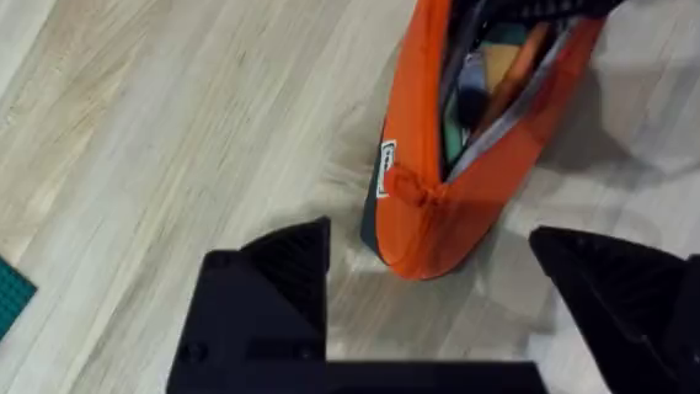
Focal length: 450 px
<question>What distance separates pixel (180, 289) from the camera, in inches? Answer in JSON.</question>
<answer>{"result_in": 13.3}</answer>
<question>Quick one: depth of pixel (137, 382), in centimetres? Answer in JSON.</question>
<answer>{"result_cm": 33.2}</answer>
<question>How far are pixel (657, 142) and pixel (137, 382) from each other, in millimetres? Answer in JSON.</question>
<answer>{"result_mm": 419}</answer>
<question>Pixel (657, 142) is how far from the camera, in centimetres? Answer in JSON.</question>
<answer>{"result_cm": 32.7}</answer>
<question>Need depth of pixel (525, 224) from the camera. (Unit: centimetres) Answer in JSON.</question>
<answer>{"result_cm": 32.6}</answer>
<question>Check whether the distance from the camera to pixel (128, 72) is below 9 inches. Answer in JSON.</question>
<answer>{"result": false}</answer>
